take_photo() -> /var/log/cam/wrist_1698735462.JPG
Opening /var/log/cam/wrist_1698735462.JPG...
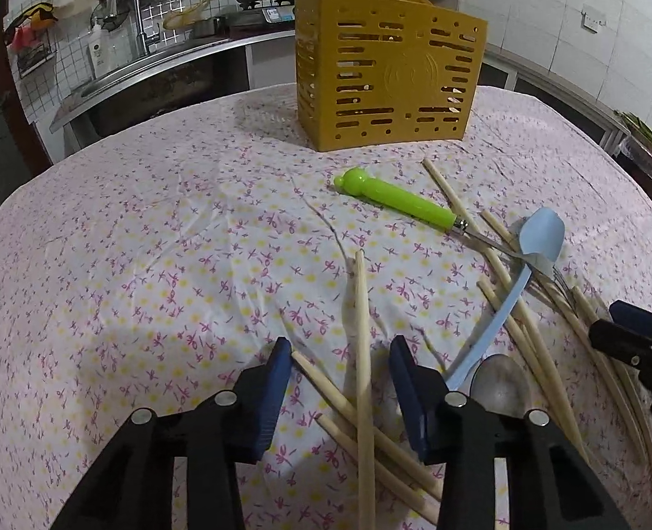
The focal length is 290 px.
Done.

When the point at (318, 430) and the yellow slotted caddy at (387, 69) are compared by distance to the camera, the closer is the point at (318, 430).
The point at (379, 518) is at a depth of 7.9 cm.
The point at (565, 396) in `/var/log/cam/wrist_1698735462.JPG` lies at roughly 9.7 cm from the camera.
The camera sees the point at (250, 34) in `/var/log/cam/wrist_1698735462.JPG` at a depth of 68.1 cm.
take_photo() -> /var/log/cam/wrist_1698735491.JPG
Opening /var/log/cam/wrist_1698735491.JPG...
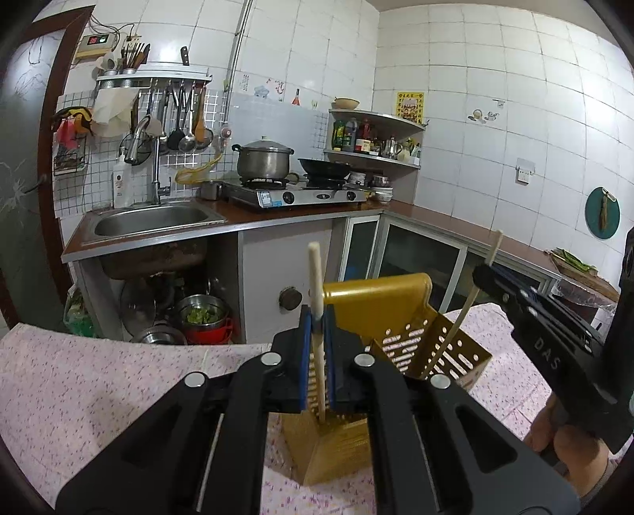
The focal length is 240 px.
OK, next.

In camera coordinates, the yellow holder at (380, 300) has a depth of 17.4 cm.
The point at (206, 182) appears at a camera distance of 113.5 cm.
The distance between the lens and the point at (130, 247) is 54.3 cm.
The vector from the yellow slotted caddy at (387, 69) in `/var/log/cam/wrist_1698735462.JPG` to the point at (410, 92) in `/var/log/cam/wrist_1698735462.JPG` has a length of 3.0 cm.
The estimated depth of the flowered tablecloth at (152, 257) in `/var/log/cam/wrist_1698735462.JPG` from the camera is 15.4 cm.
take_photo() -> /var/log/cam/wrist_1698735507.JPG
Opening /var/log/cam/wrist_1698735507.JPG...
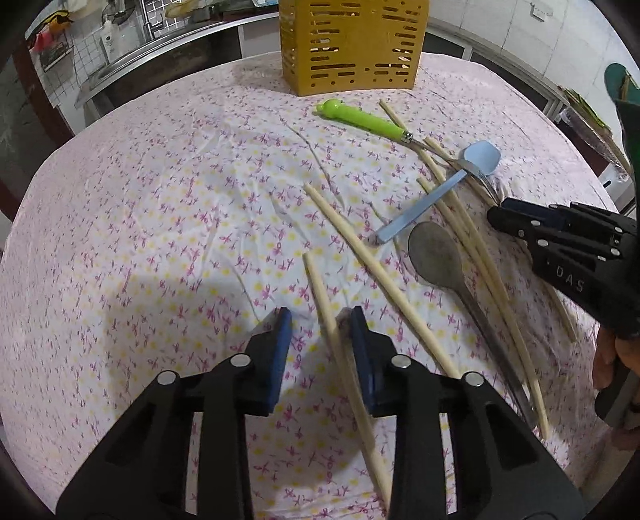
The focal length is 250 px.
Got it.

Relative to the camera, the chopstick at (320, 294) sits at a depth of 12.8 cm.
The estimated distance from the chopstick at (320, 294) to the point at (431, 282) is 6.2 cm.
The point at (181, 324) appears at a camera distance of 11.8 cm.
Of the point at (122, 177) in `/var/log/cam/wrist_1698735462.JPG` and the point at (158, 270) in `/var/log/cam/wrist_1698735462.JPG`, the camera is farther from the point at (122, 177) in `/var/log/cam/wrist_1698735462.JPG`.
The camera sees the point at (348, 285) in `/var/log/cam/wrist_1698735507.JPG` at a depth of 13.1 cm.
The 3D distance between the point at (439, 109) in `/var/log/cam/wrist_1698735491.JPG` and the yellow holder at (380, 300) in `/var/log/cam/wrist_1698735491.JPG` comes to 193.9 cm.
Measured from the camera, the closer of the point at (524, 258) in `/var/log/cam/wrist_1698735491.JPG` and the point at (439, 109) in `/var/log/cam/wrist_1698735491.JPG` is the point at (524, 258) in `/var/log/cam/wrist_1698735491.JPG`.
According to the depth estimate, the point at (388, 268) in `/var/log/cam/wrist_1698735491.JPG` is 148.6 cm from the camera.
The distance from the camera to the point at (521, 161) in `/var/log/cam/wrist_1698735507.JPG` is 19.1 cm.
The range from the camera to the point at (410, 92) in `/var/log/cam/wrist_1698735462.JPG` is 19.6 cm.
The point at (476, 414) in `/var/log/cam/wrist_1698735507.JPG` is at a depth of 4.6 cm.
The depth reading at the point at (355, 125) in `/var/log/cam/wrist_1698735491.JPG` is 159.9 cm.
